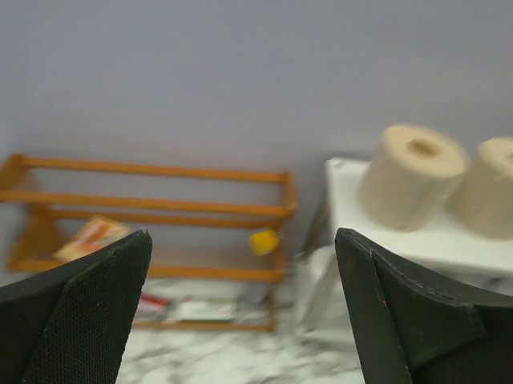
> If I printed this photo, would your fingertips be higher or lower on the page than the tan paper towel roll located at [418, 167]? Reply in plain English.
In the photo, the fingertips appear lower than the tan paper towel roll located at [418, 167].
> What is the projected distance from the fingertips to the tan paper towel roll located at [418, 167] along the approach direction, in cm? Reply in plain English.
Along the tool axis, the tan paper towel roll located at [418, 167] sits beyond the tool tip by 18.6 cm.
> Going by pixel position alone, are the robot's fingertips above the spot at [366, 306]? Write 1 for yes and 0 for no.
1.
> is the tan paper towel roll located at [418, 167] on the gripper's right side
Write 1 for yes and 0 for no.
1
